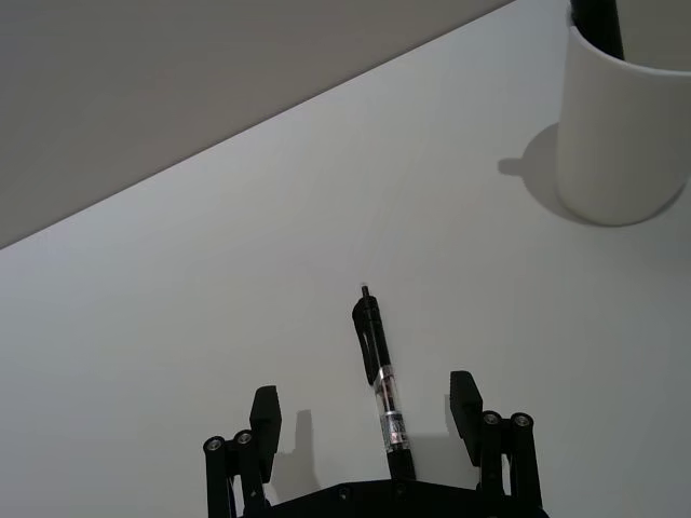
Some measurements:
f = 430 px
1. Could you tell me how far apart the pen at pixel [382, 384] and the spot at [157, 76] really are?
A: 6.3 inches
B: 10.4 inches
B
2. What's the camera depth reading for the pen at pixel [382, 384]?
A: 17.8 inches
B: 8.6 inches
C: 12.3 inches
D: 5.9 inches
B
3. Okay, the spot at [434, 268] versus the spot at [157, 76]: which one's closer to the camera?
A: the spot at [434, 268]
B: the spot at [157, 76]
A
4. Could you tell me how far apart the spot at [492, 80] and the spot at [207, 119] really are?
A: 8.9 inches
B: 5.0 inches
A
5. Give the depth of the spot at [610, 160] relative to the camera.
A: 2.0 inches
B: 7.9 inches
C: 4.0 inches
B
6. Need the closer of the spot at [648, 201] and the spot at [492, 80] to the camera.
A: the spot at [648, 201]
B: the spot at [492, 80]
A
